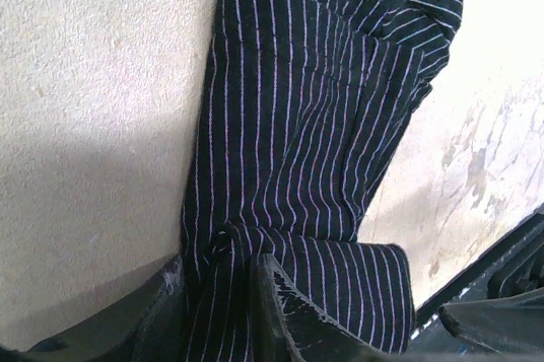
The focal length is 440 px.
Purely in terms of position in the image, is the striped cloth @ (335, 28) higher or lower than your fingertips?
Higher
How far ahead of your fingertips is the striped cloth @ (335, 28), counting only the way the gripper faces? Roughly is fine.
6 cm
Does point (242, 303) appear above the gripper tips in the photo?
No
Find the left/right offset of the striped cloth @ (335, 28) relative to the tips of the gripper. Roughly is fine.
Right: 4 cm
